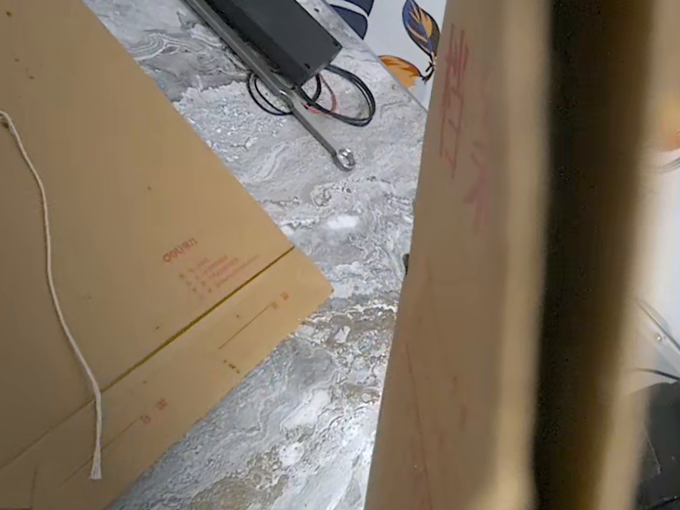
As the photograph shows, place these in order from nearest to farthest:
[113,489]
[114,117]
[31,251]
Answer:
[113,489]
[31,251]
[114,117]

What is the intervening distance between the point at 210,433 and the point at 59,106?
21.3 cm

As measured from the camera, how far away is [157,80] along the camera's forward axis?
50.0 centimetres

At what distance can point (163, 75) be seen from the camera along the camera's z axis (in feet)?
1.665

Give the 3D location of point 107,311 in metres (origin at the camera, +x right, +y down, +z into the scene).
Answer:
(-0.121, 0.030, 0.397)

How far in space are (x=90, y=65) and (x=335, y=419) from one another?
27.4 centimetres

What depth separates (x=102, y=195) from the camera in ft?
1.415

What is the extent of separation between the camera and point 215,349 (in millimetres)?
416

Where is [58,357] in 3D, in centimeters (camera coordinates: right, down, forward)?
(-13.6, 4.9, 37.2)

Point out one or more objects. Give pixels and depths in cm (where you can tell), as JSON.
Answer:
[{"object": "bag", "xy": [477, 300]}, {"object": "wrench", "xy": [242, 48], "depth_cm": 56.5}]

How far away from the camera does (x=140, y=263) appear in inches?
16.57

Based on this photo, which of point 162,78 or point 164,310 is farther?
point 162,78

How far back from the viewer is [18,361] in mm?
363

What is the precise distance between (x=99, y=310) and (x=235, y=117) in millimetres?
190

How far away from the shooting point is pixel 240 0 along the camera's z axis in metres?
0.553

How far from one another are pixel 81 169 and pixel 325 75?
0.247m

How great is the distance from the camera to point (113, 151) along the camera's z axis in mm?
451

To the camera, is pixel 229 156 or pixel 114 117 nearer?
pixel 114 117
